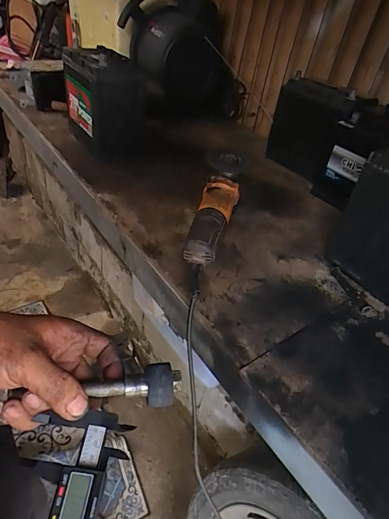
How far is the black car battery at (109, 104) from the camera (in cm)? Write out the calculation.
Endpoints: (104, 47), (104, 160)
True size ≈ 26.9 cm
Size in the image = 160 - 47 = 113 px
Focal length ≈ 350 px
Depth = focal length · true size / size in the image = 350 · 26.9 / 113 = 83.3 cm
